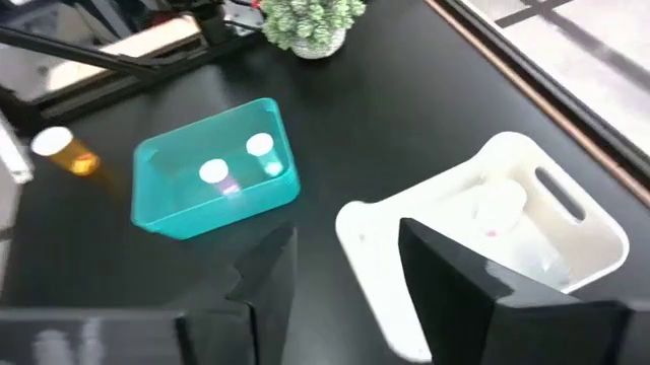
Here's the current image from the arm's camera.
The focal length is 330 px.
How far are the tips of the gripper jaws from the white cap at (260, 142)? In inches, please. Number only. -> 11.5
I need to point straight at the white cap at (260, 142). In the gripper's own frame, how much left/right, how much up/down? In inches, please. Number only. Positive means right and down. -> [-3.3, 1.4]
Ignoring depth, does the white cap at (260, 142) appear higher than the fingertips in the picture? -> yes
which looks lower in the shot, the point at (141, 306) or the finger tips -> the point at (141, 306)
